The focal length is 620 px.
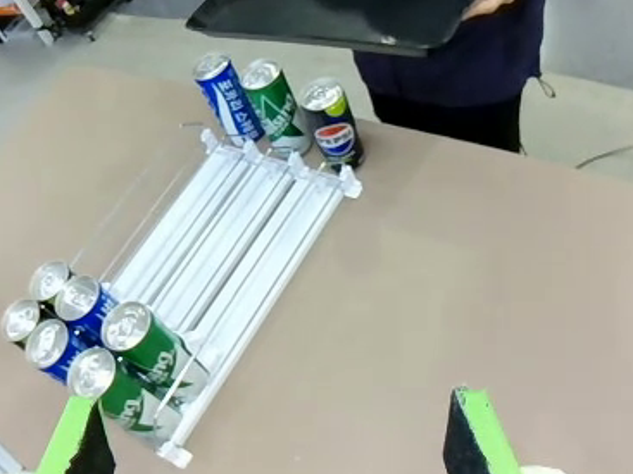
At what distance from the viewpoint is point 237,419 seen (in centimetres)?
62.1

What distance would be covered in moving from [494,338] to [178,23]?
2460mm

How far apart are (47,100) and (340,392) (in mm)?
820

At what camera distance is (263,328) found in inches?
26.48

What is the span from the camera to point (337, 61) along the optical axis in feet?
7.294

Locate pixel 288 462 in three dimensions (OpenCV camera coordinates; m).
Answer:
(-0.025, 0.218, 0.581)

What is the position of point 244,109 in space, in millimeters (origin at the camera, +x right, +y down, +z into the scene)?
(-93, -164, 794)

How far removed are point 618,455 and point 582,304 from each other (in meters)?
0.156

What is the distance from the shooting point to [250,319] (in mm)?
679

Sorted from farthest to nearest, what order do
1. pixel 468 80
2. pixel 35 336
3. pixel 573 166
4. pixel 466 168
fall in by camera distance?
pixel 573 166 > pixel 468 80 > pixel 466 168 > pixel 35 336

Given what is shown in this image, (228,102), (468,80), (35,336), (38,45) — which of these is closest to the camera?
(35,336)

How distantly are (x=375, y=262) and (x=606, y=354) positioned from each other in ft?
0.861

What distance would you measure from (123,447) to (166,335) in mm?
164

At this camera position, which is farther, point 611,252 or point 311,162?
point 311,162

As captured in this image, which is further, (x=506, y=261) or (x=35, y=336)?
(x=506, y=261)

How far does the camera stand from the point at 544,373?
0.555 meters

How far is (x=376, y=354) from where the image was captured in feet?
2.032

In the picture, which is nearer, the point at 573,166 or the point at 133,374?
the point at 133,374

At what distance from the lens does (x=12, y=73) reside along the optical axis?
2.910m

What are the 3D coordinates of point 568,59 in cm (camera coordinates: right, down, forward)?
(84.8, -58.6, 193.6)

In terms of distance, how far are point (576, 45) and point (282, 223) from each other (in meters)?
1.664

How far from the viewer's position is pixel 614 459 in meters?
0.490

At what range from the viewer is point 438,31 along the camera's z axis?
0.578 meters
